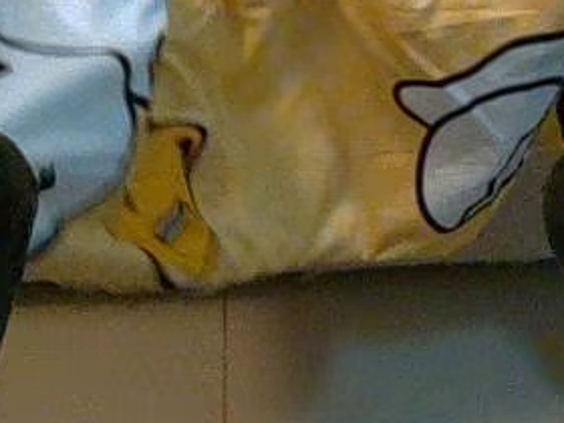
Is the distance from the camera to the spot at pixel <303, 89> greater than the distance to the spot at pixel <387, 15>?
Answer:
yes
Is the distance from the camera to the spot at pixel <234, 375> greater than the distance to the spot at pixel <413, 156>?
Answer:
yes
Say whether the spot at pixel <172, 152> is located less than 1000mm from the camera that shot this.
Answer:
yes
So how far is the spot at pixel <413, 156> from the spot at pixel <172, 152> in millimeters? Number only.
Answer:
161
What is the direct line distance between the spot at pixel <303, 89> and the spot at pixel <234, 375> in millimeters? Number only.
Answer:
421
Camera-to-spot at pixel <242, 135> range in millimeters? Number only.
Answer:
539
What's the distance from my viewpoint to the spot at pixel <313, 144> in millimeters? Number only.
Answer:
562
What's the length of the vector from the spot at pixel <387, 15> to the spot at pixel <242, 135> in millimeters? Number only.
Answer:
138
